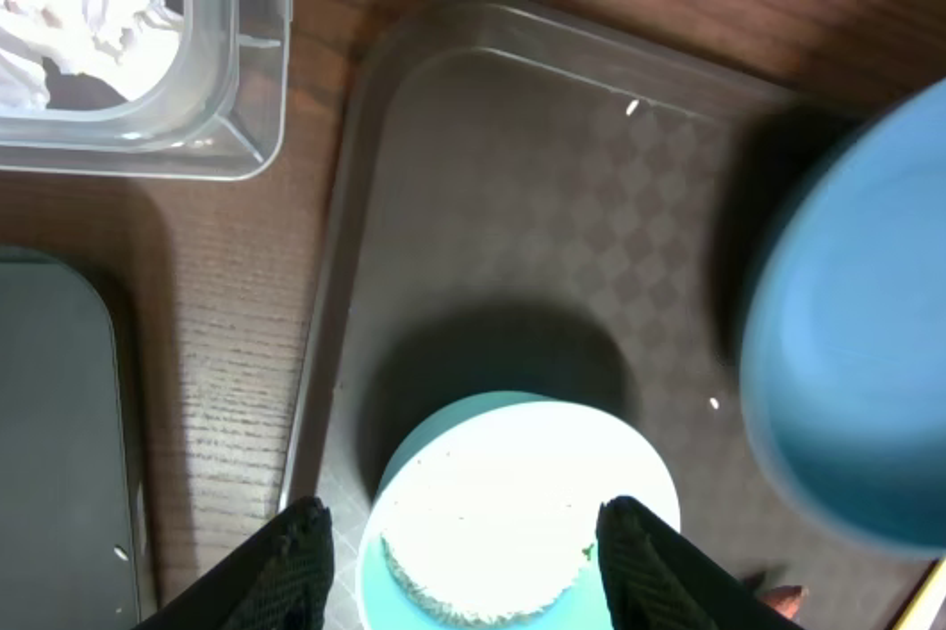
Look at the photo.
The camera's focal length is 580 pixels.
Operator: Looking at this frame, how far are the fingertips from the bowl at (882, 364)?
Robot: 27 cm.
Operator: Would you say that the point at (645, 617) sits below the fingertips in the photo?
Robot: Yes.
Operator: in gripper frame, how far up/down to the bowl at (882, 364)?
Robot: 7 cm down.
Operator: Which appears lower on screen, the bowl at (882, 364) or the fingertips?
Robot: The fingertips.
